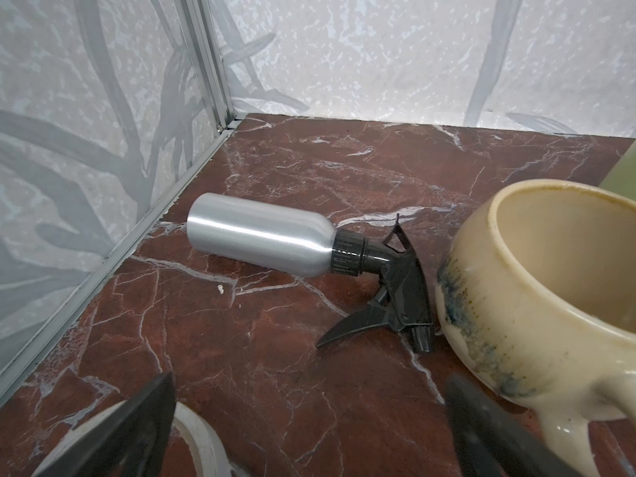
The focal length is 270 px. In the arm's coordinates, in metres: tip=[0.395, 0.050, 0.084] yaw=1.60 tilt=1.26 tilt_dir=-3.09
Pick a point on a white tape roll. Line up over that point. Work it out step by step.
White tape roll: at (201, 437)
Spot straight below the gripper: (317, 441)
Error right in the picture ≈ -0.056 m
Error up in the picture ≈ -0.001 m
Picture right, in the arm's axes = (cos(yaw), sin(yaw)) = (cos(1.60), sin(1.60)) = (-0.029, 1.000)
Picture up, in the arm's axes = (-sin(yaw), cos(yaw)) = (-1.000, -0.029)
Move = error right × picture right + error up × picture up = -0.056 × (-0.029, 1.000) + (-0.001) × (-1.000, -0.029) = (0.003, -0.056) m
Target = tip + move = (0.395, 0.050) + (0.003, -0.056) = (0.398, -0.006) m
Distance to move = √(0.003² + (-0.056)²) = 0.056 m
Lined up to begin with (within 0.02 m)? 0.056 ≥ 0.02, so no
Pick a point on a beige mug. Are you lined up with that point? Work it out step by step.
Beige mug: at (551, 297)
Spot straight below the gripper: (317, 441)
Error right in the picture ≈ 0.091 m
Error up in the picture ≈ 0.024 m
Picture right, in the arm's axes = (cos(yaw), sin(yaw)) = (cos(1.60), sin(1.60)) = (-0.029, 1.000)
Picture up, in the arm's axes = (-sin(yaw), cos(yaw)) = (-1.000, -0.029)
Move = error right × picture right + error up × picture up = 0.091 × (-0.029, 1.000) + 0.024 × (-1.000, -0.029) = (-0.027, 0.090) m
Target = tip + move = (0.395, 0.050) + (-0.027, 0.090) = (0.368, 0.140) m
Distance to move = √((-0.027)² + 0.090²) = 0.094 m
Lined up (within 0.02 m)? 0.094 ≥ 0.02, so no
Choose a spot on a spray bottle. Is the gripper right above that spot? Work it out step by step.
Spray bottle: at (258, 239)
Spot straight below the gripper: (317, 441)
Error right in the picture ≈ -0.039 m
Error up in the picture ≈ 0.107 m
Picture right, in the arm's axes = (cos(yaw), sin(yaw)) = (cos(1.60), sin(1.60)) = (-0.029, 1.000)
Picture up, in the arm's axes = (-sin(yaw), cos(yaw)) = (-1.000, -0.029)
Move = error right × picture right + error up × picture up = -0.039 × (-0.029, 1.000) + 0.107 × (-1.000, -0.029) = (-0.106, -0.042) m
Target = tip + move = (0.395, 0.050) + (-0.106, -0.042) = (0.289, 0.008) m
Distance to move = √((-0.106)² + (-0.042)²) = 0.114 m
Lined up (within 0.02 m)? 0.114 ≥ 0.02, so no
